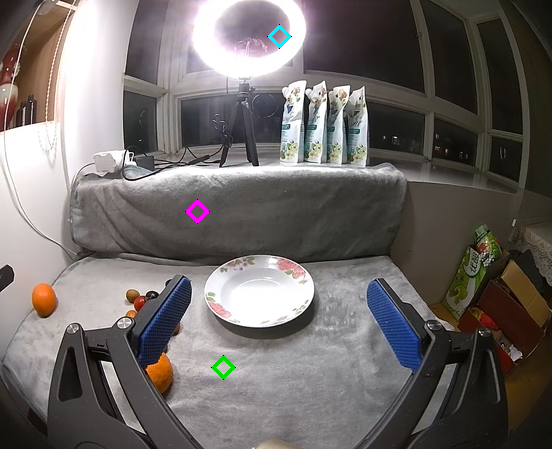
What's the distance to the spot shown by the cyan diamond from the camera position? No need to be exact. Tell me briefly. Somewhere near 37 cm.
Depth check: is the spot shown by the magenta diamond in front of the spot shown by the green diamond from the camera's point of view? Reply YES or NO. NO
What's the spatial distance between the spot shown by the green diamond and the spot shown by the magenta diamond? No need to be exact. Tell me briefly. It's about 28 cm.
